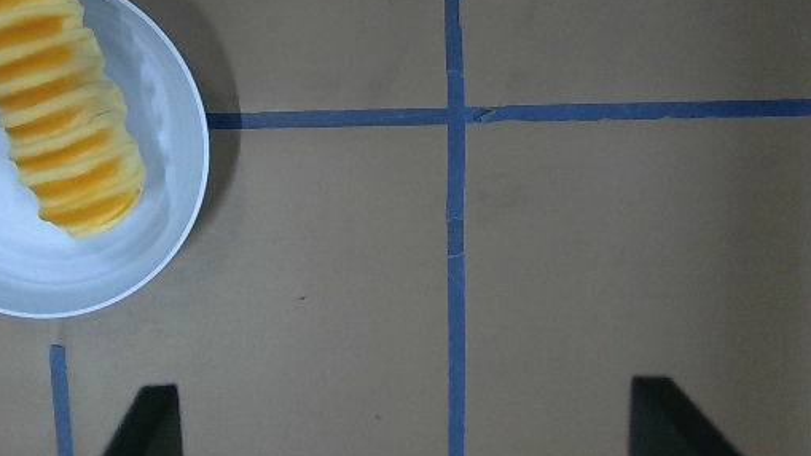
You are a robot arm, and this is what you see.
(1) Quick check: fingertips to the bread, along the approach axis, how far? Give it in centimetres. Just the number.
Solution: 23.3
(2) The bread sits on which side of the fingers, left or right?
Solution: left
